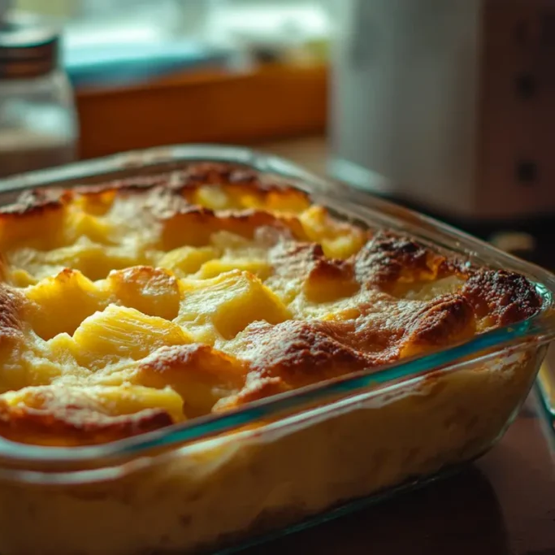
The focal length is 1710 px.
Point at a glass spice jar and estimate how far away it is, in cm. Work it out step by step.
Pixel: (12, 102)
Opposite edges: (9, 174), (19, 14)
Span in the image = √((19 - 9)² + (174 - 14)²) = 160 px
Real span ≈ 8.3 cm
Depth = focal length · real span / span in the image = 1710 · 8.3 / 160 = 88.7 cm
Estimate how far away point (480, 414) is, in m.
0.62
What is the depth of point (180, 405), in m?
0.58
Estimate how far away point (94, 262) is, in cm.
69.2
